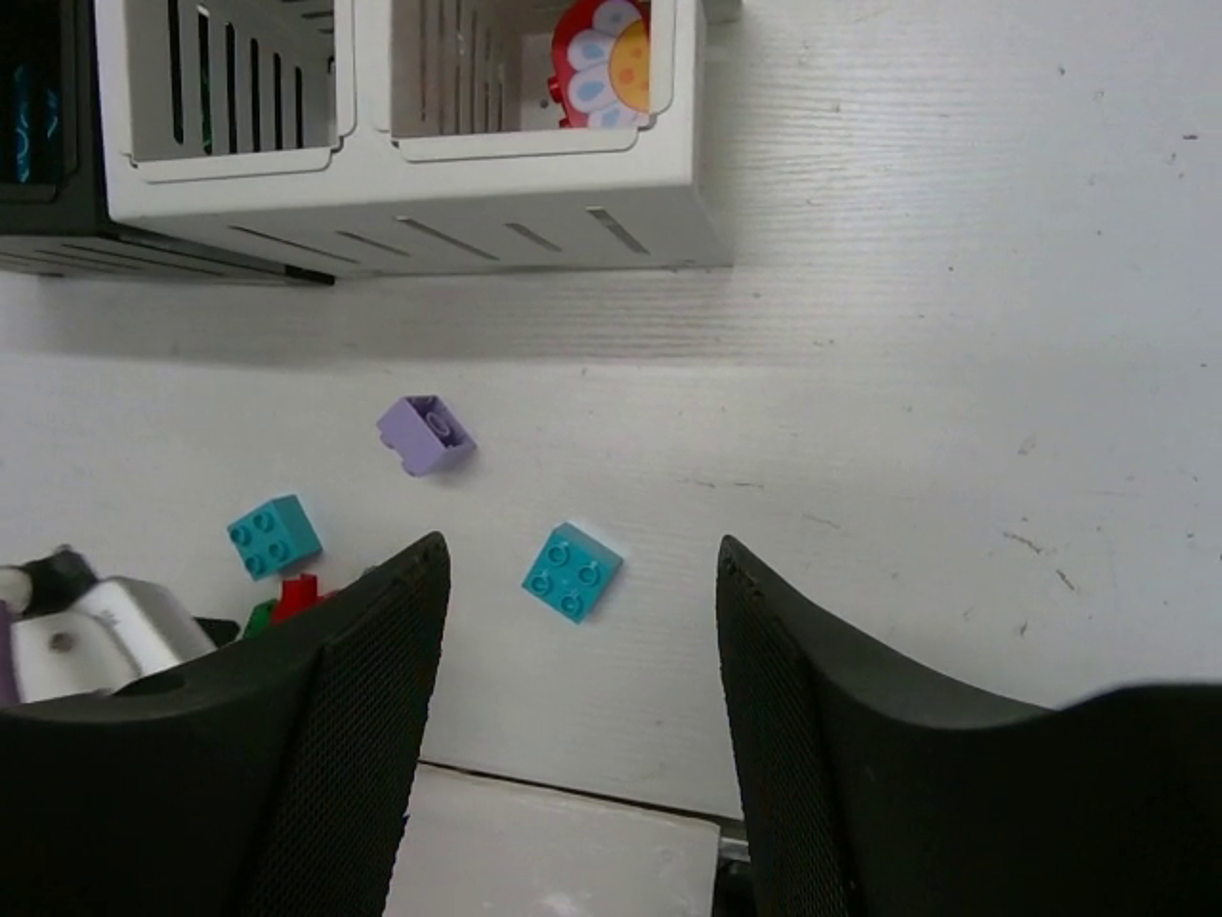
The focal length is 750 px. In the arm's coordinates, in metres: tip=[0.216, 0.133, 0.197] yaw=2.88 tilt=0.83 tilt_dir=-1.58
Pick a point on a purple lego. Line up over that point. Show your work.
Purple lego: pixel (417, 428)
Going straight down, the gripper lands at: (709, 470)
Gap right in the image: about -0.125 m
Gap up in the image: about 0.017 m
Image right, in the arm's axes = (cos(yaw), sin(yaw)) = (cos(2.88), sin(2.88)) = (-0.966, 0.259)
Image up, in the arm's axes = (-sin(yaw), cos(yaw)) = (-0.259, -0.966)
Move = gap right * image right + gap up * image up = -0.125 * (-0.966, 0.259) + 0.017 * (-0.259, -0.966) = (0.116, -0.049) m
Target = tip + move = (0.216, 0.133) + (0.116, -0.049) = (0.332, 0.084) m
Length of the move = sqrt(0.116^2 + (-0.049)^2) = 0.126 m
Lined up already (within 0.02 m)? 0.126 >= 0.02, so no
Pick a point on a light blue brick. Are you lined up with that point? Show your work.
Light blue brick: pixel (575, 568)
Going straight down, the gripper lands at: (709, 470)
Gap right in the image: about -0.056 m
Gap up in the image: about -0.044 m
Image right, in the arm's axes = (cos(yaw), sin(yaw)) = (cos(2.88), sin(2.88)) = (-0.966, 0.259)
Image up, in the arm's axes = (-sin(yaw), cos(yaw)) = (-0.259, -0.966)
Move = gap right * image right + gap up * image up = -0.056 * (-0.966, 0.259) + (-0.044) * (-0.259, -0.966) = (0.065, 0.028) m
Target = tip + move = (0.216, 0.133) + (0.065, 0.028) = (0.281, 0.161) m
Length of the move = sqrt(0.065^2 + 0.028^2) = 0.071 m
Lined up (within 0.02 m)? 0.071 >= 0.02, so no
